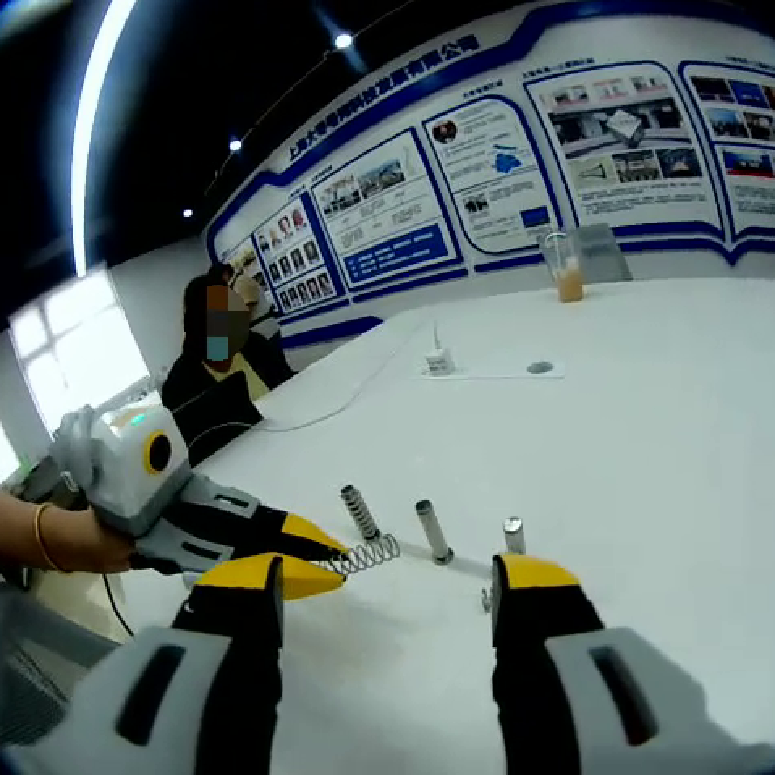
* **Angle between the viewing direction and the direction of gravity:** 70 deg
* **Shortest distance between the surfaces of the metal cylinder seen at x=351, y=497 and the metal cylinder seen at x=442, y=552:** 6 centimeters
